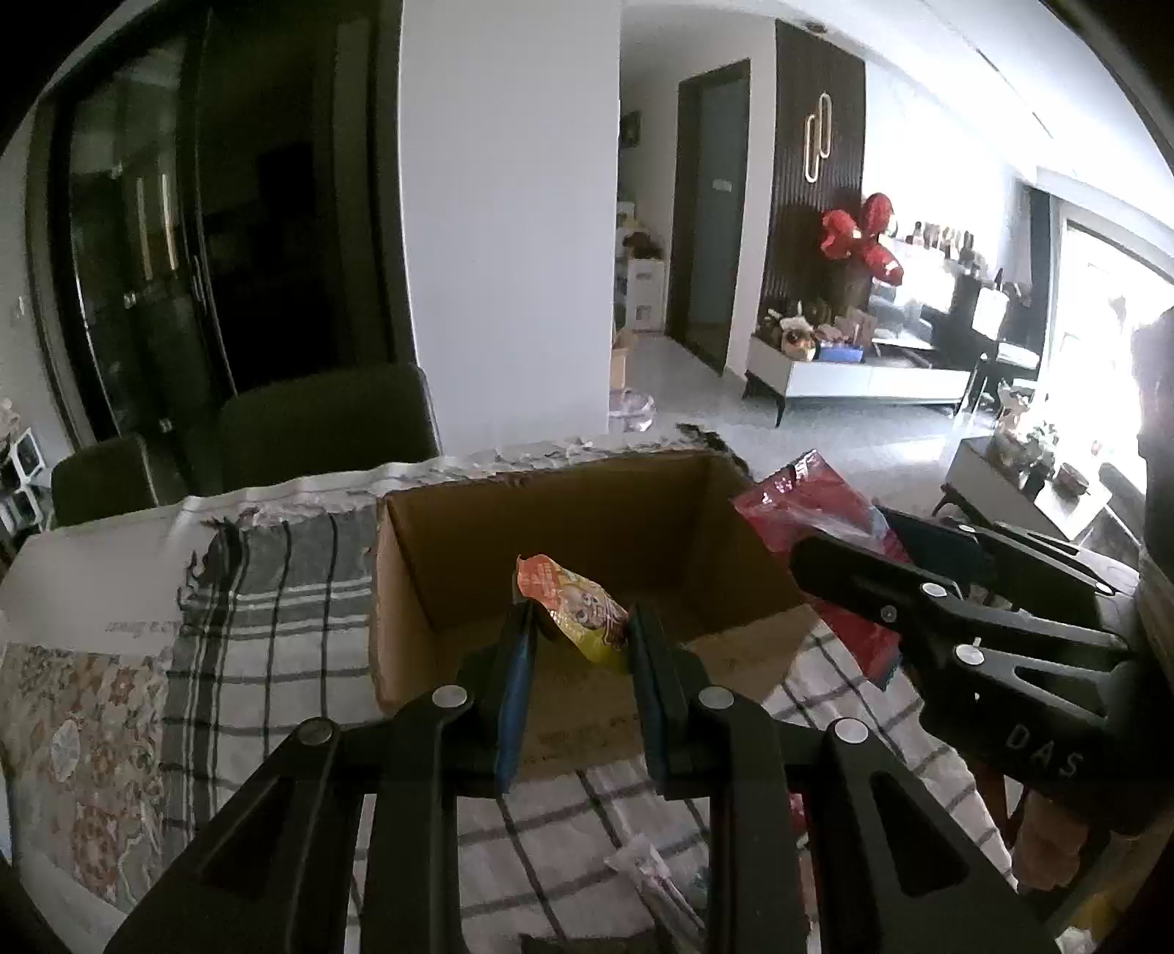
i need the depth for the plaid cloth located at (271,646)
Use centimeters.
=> 32.9 cm
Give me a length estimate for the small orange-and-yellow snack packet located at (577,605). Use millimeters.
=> 34 mm
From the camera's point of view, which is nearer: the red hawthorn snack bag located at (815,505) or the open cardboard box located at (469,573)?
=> The red hawthorn snack bag
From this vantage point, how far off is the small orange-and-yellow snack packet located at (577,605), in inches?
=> 4.4 in
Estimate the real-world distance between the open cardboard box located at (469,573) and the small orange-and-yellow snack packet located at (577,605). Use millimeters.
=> 220 mm
